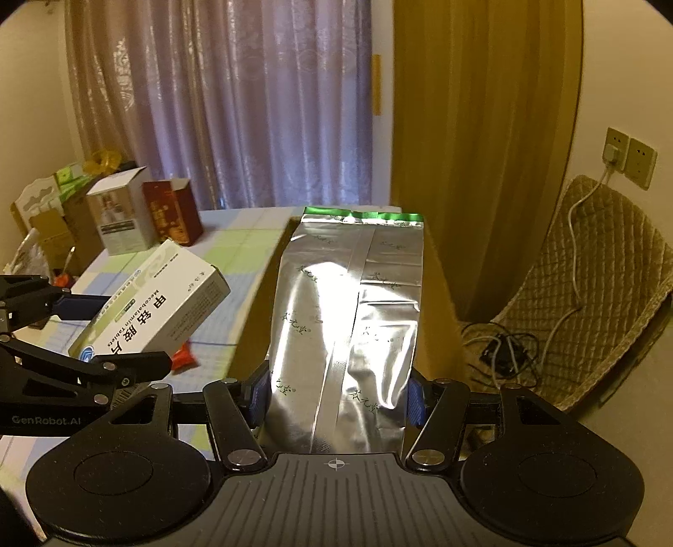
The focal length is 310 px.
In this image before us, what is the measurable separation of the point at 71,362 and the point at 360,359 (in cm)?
13.2

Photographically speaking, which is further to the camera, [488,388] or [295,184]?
[295,184]

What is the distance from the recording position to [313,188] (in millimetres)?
1596

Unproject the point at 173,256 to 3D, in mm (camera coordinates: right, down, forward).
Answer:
(-111, -24, 195)

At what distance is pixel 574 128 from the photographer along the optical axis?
0.558 m

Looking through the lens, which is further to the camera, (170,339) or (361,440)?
(170,339)

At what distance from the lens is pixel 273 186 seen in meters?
1.615

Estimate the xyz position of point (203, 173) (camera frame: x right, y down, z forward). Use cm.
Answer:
(-70.2, -62.7, 149.2)

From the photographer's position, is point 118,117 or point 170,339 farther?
point 118,117

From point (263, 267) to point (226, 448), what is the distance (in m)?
0.548

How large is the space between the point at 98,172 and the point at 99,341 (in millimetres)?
1602

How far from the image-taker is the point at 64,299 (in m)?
0.154

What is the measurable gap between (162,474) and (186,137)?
1.696 m

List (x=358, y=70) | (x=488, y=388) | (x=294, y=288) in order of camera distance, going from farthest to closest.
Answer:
(x=358, y=70)
(x=488, y=388)
(x=294, y=288)

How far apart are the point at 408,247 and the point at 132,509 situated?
149mm

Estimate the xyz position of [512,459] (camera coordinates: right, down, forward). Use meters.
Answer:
(0.037, 0.035, 0.051)

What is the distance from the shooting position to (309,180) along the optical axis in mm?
1571

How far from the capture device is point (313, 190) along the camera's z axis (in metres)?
1.606

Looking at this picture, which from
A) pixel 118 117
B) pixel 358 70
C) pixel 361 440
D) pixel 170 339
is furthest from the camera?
pixel 118 117

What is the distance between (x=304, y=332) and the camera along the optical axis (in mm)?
130

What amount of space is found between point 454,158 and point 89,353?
76.5 cm

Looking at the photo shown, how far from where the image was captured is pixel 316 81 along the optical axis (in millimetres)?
1223

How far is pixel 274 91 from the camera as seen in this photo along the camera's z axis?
4.168 feet
